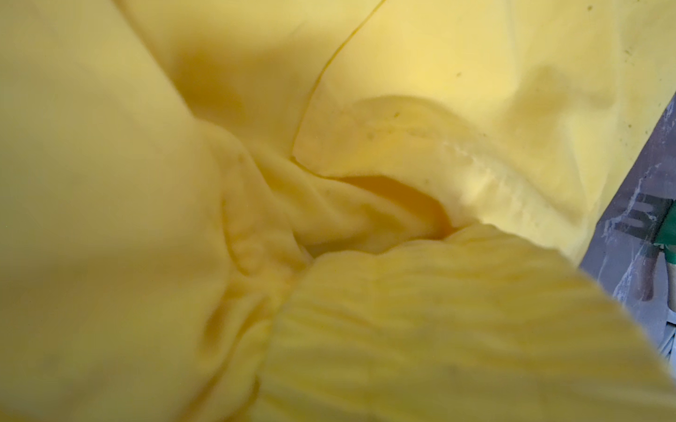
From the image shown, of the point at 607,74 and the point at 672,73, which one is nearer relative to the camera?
the point at 607,74

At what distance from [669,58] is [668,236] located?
301 mm

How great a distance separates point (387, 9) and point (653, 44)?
16.9 centimetres

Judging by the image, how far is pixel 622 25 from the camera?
0.492ft

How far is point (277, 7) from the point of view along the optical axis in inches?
2.88

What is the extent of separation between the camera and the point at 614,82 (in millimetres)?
140

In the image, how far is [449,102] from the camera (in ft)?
0.343

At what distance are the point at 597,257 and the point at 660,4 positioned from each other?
18.7 centimetres

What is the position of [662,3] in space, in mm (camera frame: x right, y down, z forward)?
(163, -98, 160)

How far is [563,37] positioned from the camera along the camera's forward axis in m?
0.128

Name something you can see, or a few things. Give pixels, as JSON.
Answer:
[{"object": "waistband", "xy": [437, 352]}]

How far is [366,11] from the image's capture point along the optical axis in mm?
86

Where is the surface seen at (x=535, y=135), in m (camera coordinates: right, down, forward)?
(0.076, -0.028, 0.124)

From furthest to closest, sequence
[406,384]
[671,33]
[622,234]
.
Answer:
[622,234] → [671,33] → [406,384]

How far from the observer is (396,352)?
66 millimetres

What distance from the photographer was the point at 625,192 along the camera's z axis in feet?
0.946

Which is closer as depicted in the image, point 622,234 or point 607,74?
point 607,74
